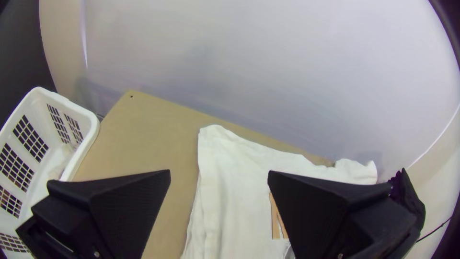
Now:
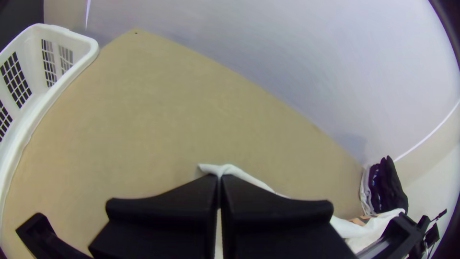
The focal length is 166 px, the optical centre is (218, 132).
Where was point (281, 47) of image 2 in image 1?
[280, 84]
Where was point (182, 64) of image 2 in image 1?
[178, 129]
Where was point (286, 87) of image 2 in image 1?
[292, 121]
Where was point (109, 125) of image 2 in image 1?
hidden
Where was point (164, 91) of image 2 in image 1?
[163, 165]
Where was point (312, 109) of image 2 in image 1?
[321, 136]
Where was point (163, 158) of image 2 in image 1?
[167, 229]
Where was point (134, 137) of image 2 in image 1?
hidden
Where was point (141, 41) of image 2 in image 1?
[137, 106]
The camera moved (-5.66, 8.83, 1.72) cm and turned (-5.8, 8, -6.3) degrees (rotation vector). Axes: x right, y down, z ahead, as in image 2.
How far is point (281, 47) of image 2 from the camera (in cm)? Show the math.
Match in image 1: (280, 84)
Lens distortion: too large to triangulate
Depth by eye: about 41.9 cm
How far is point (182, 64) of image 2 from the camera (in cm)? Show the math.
Match in image 1: (178, 129)
Lens distortion: too large to triangulate
Depth by eye: about 31.9 cm
